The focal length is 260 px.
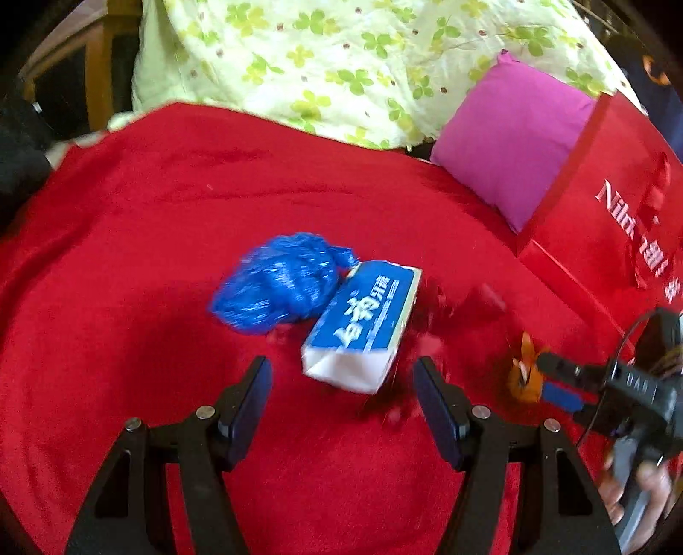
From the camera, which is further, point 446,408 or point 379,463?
point 379,463

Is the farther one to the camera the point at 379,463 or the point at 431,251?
the point at 431,251

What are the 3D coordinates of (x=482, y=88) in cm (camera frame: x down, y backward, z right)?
(-43.4, -36.6, 30.2)

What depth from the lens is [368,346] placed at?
14.6 centimetres

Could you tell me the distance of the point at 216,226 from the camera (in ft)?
0.885

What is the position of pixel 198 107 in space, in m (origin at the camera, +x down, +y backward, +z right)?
(-0.341, -0.341, -0.262)

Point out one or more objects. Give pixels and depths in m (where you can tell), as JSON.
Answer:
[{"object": "red blanket", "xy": [150, 256], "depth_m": 0.226}, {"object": "pink cushion", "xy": [512, 141], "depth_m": 0.341}, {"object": "crumpled blue plastic bag", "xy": [281, 281], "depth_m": 0.170}, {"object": "green flowered quilt", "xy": [341, 64]}, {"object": "red paper bag", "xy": [598, 222]}]

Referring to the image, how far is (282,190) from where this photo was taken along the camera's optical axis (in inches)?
13.04

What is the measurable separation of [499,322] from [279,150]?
1.386 feet

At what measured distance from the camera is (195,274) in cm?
22.4

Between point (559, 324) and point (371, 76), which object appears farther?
point (371, 76)

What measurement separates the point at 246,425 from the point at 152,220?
1.003 ft

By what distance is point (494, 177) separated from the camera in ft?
1.311

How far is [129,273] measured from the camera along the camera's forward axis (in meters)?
0.207

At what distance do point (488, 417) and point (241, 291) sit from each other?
0.160 meters

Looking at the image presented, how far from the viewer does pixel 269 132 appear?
1.348 feet

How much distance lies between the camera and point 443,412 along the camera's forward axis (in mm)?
78

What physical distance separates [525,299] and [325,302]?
0.272 m
